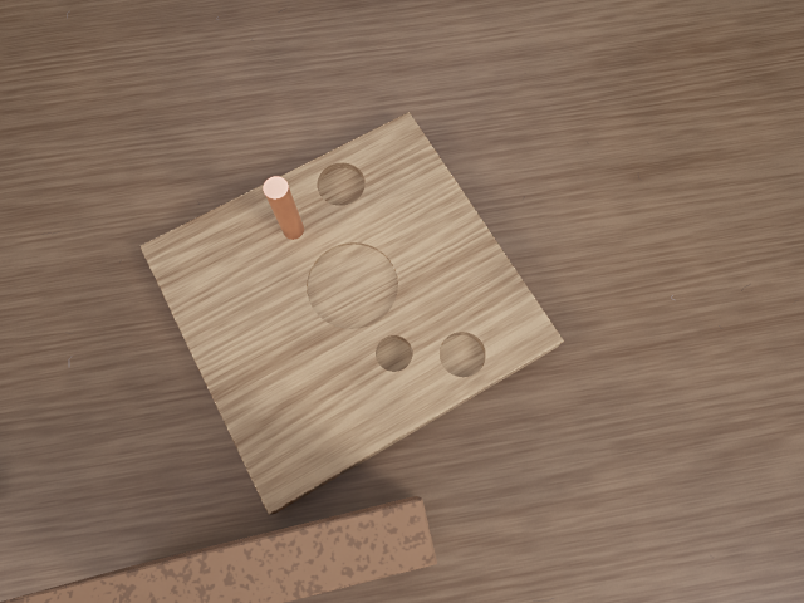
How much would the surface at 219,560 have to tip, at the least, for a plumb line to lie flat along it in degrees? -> 90
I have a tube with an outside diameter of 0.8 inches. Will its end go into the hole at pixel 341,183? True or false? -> True.
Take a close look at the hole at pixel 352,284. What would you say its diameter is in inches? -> 2.1
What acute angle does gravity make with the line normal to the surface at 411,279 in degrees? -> 0
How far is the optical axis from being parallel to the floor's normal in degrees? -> 17
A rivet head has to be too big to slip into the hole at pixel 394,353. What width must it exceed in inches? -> 0.8
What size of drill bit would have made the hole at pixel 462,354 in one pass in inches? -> 1.0
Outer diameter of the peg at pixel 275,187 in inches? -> 0.5
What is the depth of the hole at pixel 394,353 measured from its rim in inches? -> 0.4
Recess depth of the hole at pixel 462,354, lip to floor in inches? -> 0.3
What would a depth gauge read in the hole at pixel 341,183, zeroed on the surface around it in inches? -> 0.3
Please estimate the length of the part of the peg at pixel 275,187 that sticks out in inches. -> 2.0
